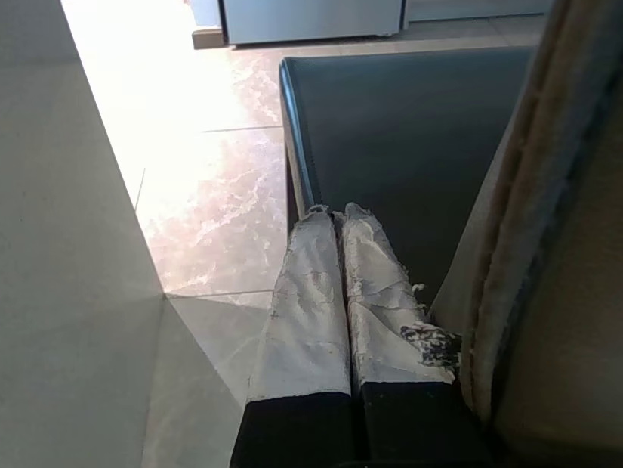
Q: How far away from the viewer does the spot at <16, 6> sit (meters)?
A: Approximately 0.513 meters.
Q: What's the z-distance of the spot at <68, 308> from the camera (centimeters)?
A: Approximately 56.1 centimeters.
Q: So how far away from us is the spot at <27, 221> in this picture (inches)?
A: Approximately 19.2 inches.
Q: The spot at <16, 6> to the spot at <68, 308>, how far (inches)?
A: Approximately 13.2 inches.
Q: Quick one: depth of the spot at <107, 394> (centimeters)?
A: Approximately 65.1 centimeters.
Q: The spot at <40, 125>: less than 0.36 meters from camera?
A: No.
